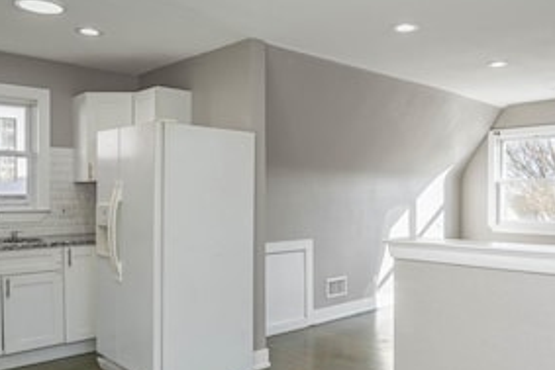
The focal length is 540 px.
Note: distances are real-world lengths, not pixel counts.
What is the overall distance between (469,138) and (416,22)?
3.52m

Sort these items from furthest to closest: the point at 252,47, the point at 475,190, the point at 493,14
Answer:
1. the point at 475,190
2. the point at 252,47
3. the point at 493,14

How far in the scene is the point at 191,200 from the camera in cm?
358

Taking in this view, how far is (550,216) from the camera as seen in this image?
634cm

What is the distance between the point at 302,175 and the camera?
17.6 ft

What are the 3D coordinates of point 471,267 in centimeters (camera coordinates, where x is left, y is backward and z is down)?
(-72, -191, 31)

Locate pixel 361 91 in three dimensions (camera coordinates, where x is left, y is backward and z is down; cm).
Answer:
(-81, -502, -86)

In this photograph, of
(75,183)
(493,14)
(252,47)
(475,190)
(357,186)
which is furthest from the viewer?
(475,190)

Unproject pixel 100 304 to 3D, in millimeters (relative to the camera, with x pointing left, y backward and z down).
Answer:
(1272, -4081, 895)

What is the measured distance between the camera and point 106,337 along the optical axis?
3.98m

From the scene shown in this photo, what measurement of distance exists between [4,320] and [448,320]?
11.0ft

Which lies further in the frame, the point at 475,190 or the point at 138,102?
the point at 475,190

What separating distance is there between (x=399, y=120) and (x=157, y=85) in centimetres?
241

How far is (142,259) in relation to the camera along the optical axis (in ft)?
11.8

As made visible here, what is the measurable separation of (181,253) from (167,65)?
6.96ft

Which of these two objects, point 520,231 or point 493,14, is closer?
point 493,14

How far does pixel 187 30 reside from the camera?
12.9 ft

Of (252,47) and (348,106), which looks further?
(348,106)

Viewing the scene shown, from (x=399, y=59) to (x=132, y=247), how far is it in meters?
2.60

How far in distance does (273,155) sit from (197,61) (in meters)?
1.04

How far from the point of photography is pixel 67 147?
4.95 m

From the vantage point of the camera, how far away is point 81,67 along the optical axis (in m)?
5.07

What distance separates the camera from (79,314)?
4.38m
